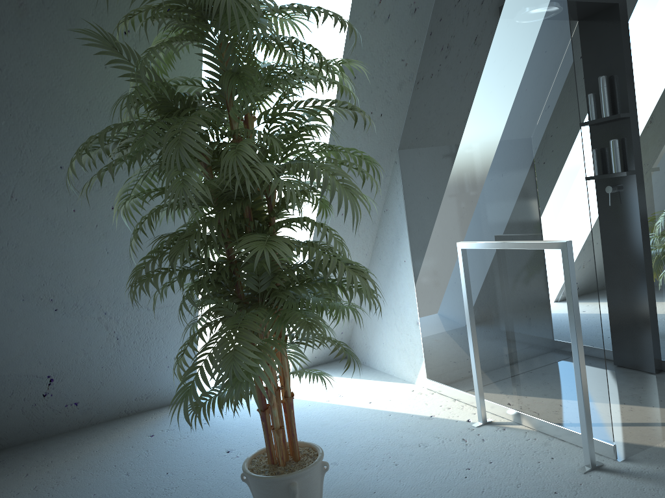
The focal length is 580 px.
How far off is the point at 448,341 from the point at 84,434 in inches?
84.0

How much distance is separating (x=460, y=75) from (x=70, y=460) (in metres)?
2.71

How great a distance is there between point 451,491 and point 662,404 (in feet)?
3.94

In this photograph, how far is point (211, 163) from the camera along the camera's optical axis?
76.5 inches

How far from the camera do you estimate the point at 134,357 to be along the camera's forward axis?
327cm

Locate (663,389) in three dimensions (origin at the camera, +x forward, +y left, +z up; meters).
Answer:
(2.82, -1.62, -0.69)

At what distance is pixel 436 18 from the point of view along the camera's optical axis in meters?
2.73

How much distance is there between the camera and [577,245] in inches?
86.4

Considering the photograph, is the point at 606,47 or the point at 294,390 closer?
the point at 606,47

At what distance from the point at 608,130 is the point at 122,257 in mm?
2599

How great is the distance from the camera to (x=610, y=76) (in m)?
3.00

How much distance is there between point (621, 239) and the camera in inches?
122

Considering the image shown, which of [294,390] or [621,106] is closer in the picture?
[621,106]

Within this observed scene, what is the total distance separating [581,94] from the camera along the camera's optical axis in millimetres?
3249

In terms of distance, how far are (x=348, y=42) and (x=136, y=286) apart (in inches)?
62.0

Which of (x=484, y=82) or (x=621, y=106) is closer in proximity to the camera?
(x=484, y=82)

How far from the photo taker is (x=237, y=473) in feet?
8.28

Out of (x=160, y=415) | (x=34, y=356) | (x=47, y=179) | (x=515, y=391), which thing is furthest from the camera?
(x=160, y=415)

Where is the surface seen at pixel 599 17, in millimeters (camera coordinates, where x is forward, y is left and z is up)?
(3010, -1393, 1210)

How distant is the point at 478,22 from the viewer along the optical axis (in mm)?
2483

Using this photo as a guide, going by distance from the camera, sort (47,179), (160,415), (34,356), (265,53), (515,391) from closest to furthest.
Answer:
(265,53)
(47,179)
(515,391)
(34,356)
(160,415)

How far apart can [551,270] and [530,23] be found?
98 cm

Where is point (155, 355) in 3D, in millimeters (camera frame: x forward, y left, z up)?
(3333, 1024, -615)
